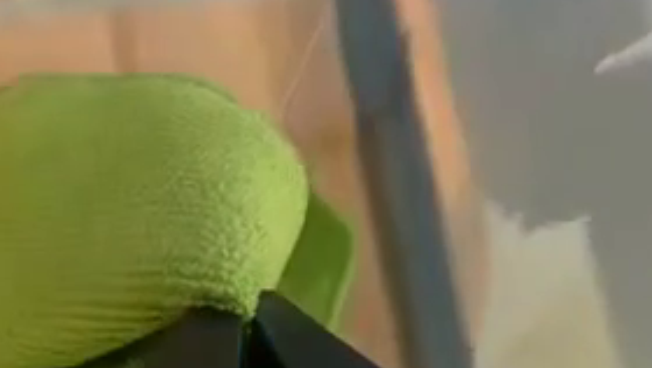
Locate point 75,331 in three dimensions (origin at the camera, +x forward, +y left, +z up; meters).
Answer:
(0.102, 0.035, -0.021)

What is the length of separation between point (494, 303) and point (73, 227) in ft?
0.551

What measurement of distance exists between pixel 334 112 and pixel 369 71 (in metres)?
0.024

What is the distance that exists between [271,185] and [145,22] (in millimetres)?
209

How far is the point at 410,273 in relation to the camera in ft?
0.973

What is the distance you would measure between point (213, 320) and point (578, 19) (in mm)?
146

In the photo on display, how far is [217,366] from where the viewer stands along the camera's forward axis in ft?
0.257

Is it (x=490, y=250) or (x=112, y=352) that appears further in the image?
(x=490, y=250)

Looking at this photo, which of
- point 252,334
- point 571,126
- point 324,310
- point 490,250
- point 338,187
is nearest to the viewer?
point 252,334

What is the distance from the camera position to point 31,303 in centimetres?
10.6

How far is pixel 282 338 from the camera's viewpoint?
0.287 feet

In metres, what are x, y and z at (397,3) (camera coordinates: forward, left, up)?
(0.335, -0.029, 0.077)

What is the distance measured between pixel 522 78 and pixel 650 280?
64mm

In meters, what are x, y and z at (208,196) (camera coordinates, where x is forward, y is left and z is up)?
(0.107, 0.017, -0.002)

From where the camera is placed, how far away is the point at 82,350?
0.334ft

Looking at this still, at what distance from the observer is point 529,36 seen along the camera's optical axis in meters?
0.220

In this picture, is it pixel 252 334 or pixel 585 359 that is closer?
pixel 252 334

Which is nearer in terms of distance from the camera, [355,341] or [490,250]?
[490,250]

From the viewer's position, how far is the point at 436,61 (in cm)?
33.1

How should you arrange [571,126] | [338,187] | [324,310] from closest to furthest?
[571,126] → [324,310] → [338,187]

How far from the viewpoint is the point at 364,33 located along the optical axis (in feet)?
1.077

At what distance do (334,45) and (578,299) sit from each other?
0.505 feet

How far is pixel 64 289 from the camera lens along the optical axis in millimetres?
104
